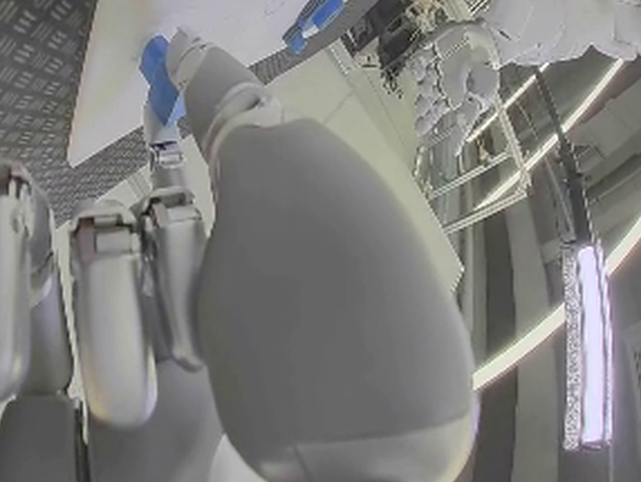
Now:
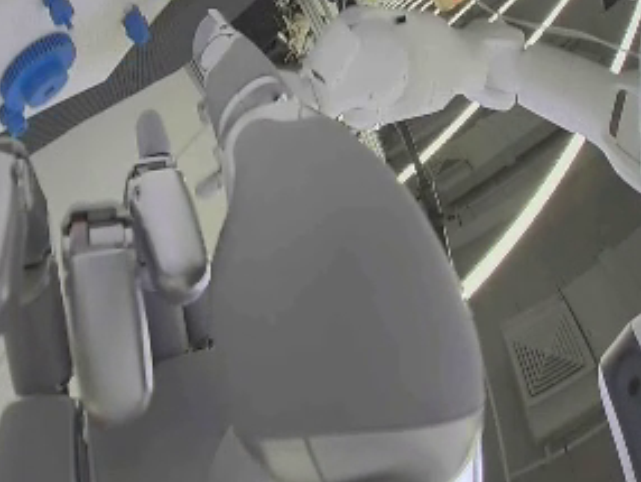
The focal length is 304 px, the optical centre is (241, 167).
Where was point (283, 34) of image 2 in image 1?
[409, 11]
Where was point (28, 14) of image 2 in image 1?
out of view
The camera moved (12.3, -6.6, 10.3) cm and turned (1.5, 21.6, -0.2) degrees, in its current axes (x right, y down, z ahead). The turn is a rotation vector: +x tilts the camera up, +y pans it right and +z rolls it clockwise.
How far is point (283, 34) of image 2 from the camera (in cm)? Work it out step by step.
Same point in image 1: (409, 11)
Lens distortion: too large to triangulate
Estimated depth ~ 198.1 cm
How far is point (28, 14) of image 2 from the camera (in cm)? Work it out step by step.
Same point in image 1: out of view, so can't triangulate
Estimated depth ~ 14.2 cm
